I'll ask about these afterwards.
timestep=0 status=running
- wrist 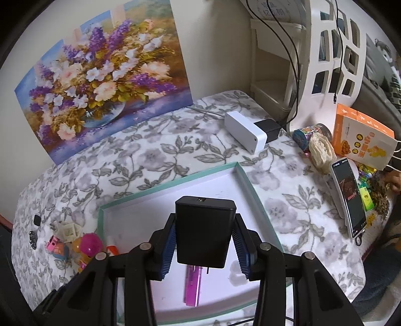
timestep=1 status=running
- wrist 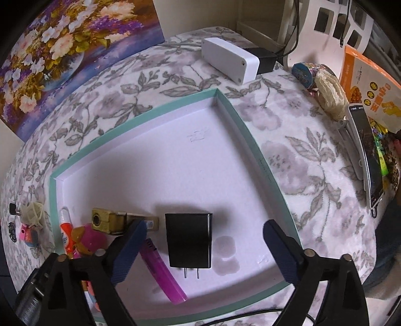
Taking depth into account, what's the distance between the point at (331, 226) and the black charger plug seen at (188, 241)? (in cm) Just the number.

17.7

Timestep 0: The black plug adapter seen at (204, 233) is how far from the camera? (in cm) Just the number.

10.1

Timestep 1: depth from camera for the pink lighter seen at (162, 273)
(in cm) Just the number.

13.0

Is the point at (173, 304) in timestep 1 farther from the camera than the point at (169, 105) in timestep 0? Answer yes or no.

No.

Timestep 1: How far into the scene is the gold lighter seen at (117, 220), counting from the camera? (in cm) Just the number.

8.4

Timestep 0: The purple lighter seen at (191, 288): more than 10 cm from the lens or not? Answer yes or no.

Yes.

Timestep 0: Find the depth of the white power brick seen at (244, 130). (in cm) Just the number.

30.5

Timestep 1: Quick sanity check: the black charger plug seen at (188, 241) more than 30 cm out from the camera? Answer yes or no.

No.

